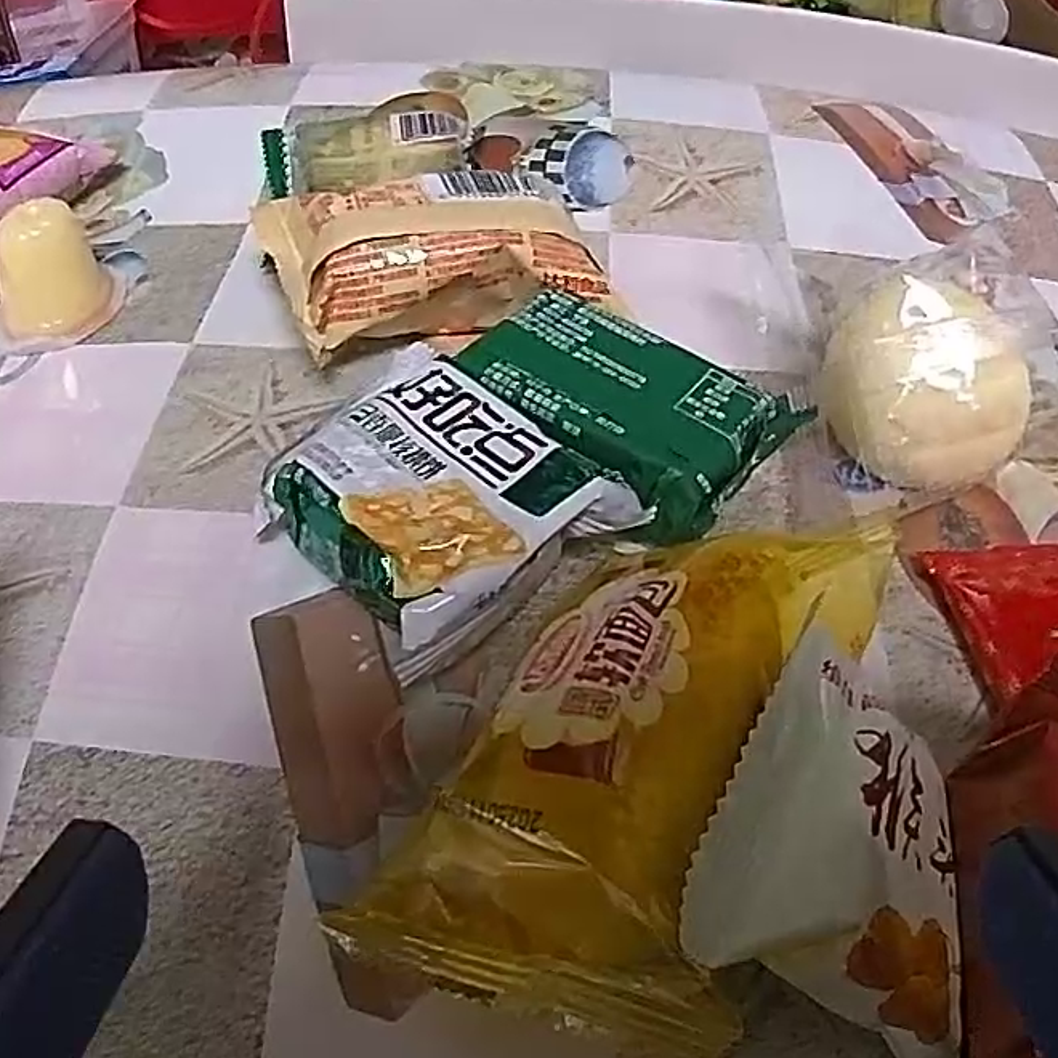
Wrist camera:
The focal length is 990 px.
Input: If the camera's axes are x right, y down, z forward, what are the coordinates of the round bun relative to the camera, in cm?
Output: (9.0, -4.2, 22.7)
